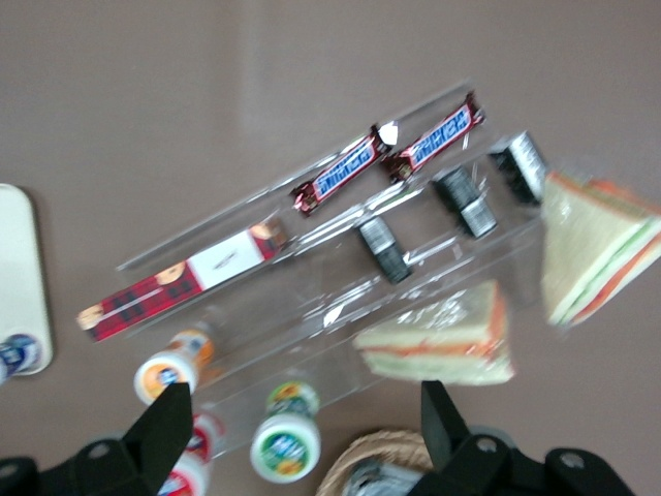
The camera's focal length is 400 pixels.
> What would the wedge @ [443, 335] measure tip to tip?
5.2 inches
